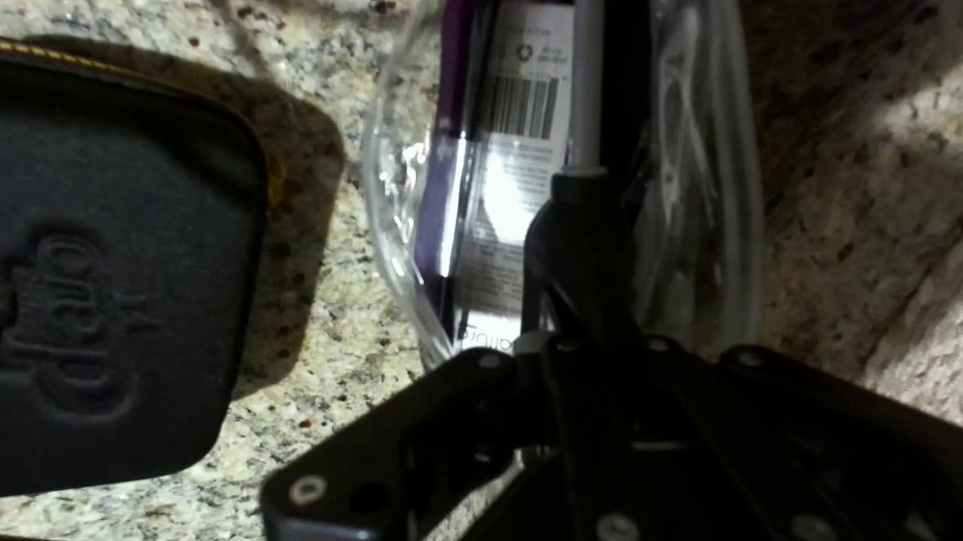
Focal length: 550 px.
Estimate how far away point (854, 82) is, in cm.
19.5
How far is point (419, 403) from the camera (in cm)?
10.5
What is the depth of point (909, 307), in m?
0.215
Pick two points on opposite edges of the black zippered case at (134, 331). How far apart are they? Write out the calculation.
True size ≈ 13.2 cm
Opposite edges: (134, 78), (134, 479)
Size in pixels = 479 − 78 = 401 px
